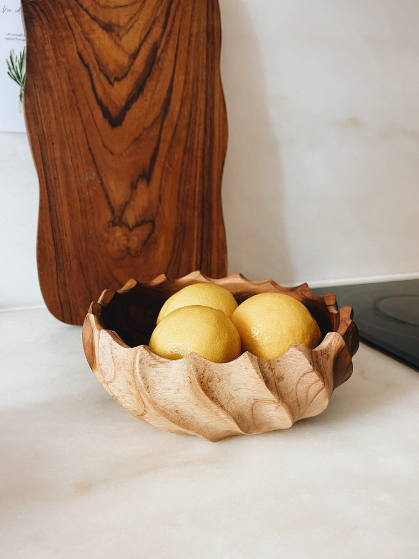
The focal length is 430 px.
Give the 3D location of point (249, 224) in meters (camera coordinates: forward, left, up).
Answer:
(1.05, -0.10, 0.13)

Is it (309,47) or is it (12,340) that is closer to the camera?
(12,340)

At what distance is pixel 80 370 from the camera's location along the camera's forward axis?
2.23 feet

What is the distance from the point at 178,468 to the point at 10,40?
0.85 m

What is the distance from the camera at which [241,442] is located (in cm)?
48

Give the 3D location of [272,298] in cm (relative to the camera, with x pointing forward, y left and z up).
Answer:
(52, -8, -2)

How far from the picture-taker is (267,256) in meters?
1.09

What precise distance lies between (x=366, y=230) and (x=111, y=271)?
0.70 metres

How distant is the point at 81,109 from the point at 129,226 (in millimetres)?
238

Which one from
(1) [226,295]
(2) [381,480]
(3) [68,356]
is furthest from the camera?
(3) [68,356]

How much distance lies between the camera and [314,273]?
3.75 feet

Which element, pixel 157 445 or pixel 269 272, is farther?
pixel 269 272

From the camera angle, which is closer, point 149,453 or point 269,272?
point 149,453

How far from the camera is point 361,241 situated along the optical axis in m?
1.17

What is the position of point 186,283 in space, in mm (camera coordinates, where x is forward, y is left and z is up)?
(672, 36, -6)

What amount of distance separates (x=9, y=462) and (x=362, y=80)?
1114 millimetres

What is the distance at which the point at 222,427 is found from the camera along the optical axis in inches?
17.4

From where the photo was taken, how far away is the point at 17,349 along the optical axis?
763 mm

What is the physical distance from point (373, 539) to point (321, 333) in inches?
11.3

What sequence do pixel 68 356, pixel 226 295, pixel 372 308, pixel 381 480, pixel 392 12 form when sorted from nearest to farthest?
pixel 381 480
pixel 226 295
pixel 68 356
pixel 372 308
pixel 392 12

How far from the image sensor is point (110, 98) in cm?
84

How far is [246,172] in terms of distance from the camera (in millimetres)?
1027

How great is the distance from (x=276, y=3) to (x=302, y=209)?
1.55 ft
